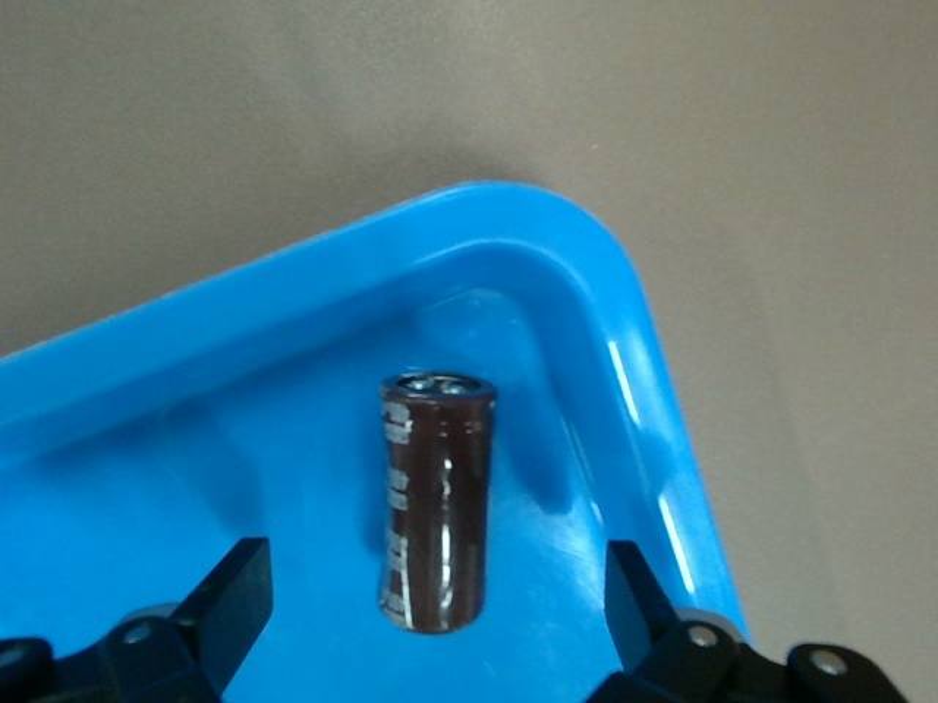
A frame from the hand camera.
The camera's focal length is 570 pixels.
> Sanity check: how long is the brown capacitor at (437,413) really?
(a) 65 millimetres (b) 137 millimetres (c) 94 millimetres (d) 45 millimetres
(a)
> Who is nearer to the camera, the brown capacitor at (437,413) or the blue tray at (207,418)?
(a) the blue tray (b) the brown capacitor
(b)
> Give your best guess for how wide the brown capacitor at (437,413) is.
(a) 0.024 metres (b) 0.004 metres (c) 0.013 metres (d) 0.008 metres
(a)
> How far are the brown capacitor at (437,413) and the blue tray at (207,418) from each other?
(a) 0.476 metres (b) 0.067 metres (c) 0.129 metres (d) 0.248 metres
(b)
